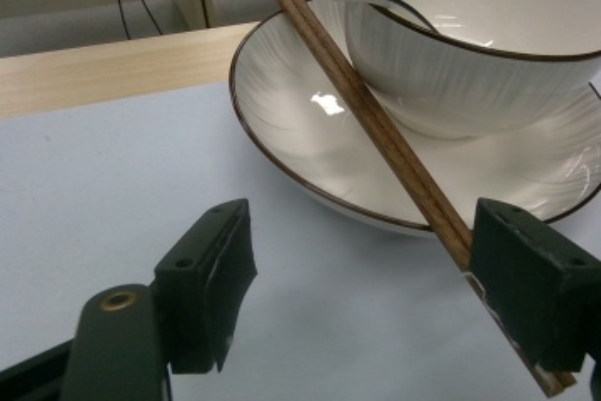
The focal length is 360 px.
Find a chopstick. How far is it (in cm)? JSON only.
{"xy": [443, 219], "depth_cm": 10.5}
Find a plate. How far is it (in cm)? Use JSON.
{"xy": [540, 167], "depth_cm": 17.0}
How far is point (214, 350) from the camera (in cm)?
7.1
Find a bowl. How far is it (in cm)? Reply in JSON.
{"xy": [471, 79], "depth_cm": 12.5}
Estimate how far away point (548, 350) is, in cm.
7.1
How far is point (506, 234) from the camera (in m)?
0.082
